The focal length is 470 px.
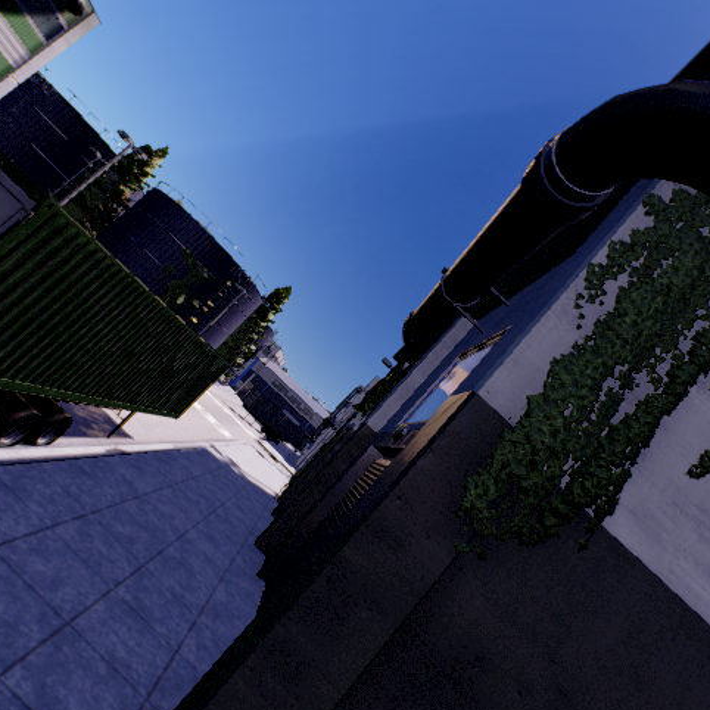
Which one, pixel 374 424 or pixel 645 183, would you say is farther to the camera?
pixel 374 424

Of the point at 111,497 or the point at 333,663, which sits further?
the point at 111,497

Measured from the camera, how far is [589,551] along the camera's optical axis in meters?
5.33

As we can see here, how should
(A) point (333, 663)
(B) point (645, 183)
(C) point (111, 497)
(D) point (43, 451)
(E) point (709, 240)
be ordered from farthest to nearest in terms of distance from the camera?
(C) point (111, 497) → (D) point (43, 451) → (B) point (645, 183) → (E) point (709, 240) → (A) point (333, 663)

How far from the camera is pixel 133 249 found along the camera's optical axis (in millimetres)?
50995

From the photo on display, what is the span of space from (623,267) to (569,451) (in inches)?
89.4

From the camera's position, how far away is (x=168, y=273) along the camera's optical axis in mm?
51154

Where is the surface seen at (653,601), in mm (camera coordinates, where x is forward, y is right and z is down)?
(5292, 3408, 2823)

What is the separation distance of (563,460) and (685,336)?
2.16 metres

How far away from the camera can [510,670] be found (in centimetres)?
502

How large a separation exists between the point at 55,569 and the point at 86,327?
3427 mm

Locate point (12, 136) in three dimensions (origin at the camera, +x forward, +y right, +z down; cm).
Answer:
(5206, -3716, -2368)

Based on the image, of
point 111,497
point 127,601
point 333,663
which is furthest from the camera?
point 111,497

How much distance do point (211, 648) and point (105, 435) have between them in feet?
24.5

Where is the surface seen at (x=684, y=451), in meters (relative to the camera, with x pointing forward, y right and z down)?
(5.64, 3.99, 1.17)

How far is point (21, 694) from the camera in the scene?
13.7 feet

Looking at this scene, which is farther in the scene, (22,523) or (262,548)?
(262,548)

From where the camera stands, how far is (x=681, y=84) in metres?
5.22

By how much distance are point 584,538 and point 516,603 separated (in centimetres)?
106

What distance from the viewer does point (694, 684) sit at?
517cm

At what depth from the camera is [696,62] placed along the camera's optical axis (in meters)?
5.86

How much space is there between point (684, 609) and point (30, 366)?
906 centimetres

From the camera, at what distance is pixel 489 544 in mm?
5236
